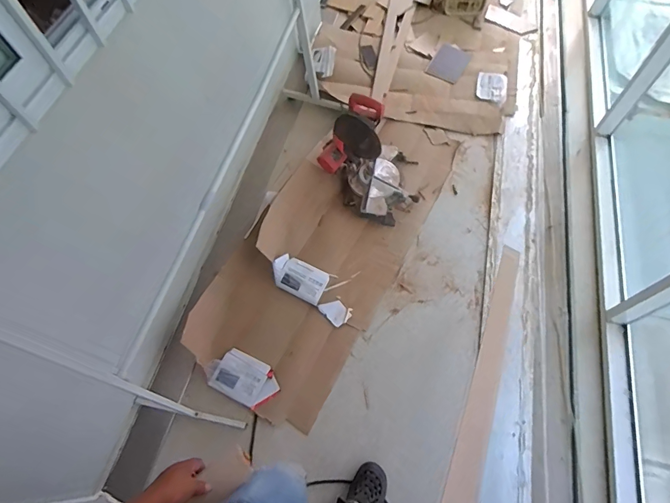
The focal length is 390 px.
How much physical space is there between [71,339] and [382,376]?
102.5 centimetres

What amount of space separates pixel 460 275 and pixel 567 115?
108.6 centimetres

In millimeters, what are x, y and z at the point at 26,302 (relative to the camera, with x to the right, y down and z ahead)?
(-712, 119, 931)

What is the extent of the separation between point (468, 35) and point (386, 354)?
6.393 feet

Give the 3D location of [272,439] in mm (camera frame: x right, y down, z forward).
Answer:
(-224, 680, 1404)

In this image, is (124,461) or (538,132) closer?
(124,461)

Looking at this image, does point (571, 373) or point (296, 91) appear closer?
point (571, 373)

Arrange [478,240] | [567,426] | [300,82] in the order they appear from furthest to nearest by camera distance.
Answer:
[300,82] → [478,240] → [567,426]

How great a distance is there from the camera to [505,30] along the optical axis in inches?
90.99

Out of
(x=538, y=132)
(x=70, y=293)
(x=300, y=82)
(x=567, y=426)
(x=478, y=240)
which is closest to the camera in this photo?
(x=70, y=293)

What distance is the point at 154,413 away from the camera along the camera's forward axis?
143.5 centimetres

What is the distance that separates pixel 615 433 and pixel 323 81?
2.088m

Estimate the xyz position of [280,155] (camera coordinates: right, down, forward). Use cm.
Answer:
(-27.9, -49.8, 204.5)

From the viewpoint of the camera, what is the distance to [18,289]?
36.14 inches

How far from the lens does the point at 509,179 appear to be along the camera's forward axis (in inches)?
73.88

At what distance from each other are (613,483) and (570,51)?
2179 mm

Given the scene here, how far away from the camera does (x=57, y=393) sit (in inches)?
51.02

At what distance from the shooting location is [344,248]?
5.825 ft

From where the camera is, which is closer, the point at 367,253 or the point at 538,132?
the point at 367,253

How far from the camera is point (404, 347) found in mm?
1556

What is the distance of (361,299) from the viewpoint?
65.27 inches

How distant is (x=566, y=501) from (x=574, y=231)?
3.524ft

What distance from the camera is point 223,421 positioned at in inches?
56.67
